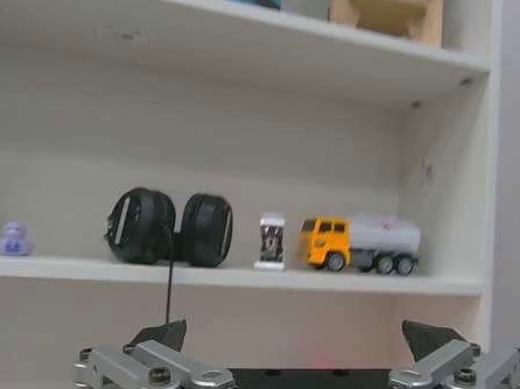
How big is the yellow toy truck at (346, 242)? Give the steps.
Real size: about 19.9 cm
Edge pixels: (301, 240), (417, 247)
Apparent size = sqrt((417 - 301)^2 + (247 - 240)^2) = 116 px
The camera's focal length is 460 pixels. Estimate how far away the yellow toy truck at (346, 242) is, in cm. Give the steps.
Distance = focal length * real size / apparent size = 460 * 19.9 / 116 = 78.9 cm
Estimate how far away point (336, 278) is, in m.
0.610
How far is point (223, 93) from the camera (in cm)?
81.0
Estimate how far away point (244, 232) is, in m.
0.816
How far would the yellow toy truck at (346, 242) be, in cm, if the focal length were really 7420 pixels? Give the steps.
Distance = focal length * real size / apparent size = 7420 * 19.9 / 116 = 1272.9 cm
